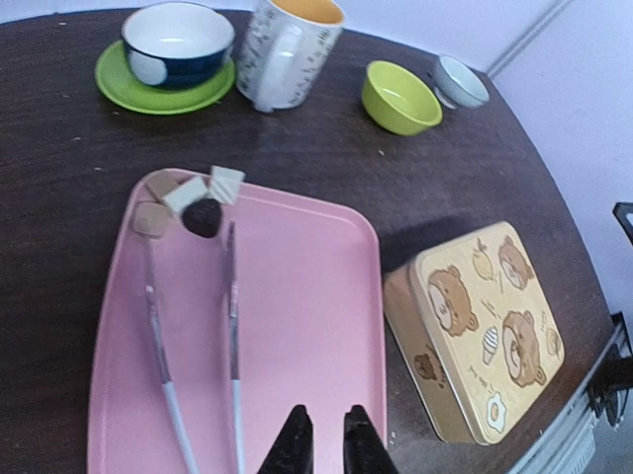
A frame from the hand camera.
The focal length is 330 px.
1. What's the distance to the spot at pixel (372, 23) from the camera position? Report lengths in inches. Number only.
21.1
2. Can you see whether the spot at pixel (604, 214) or the spot at pixel (265, 363) is farther from the camera?
spot at pixel (604, 214)
3. Is the spot at pixel (160, 147) farther from the camera than the spot at pixel (439, 34)? Answer yes or no.
no
4. What's the additional depth of the spot at pixel (471, 238) compared with the spot at pixel (52, 249)? Report lengths in inches. Number only.
4.2
